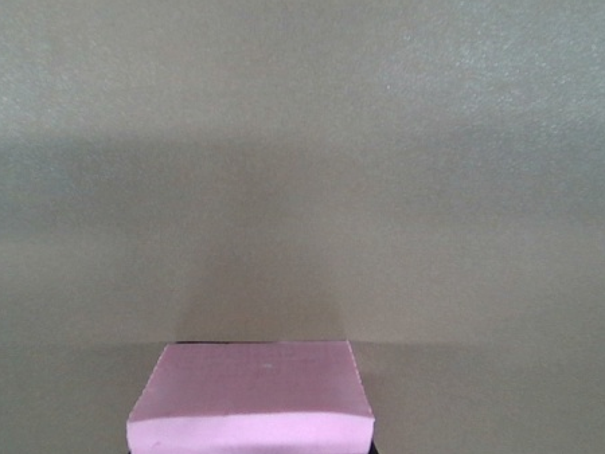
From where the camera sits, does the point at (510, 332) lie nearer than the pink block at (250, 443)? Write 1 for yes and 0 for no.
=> 0
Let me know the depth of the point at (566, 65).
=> ~16.4 centimeters
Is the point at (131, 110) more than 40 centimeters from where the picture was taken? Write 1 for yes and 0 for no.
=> 0
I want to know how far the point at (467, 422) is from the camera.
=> ~18.6 centimeters
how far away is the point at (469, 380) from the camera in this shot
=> ~18.3 centimeters
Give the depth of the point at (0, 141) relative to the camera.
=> ~16.8 centimeters
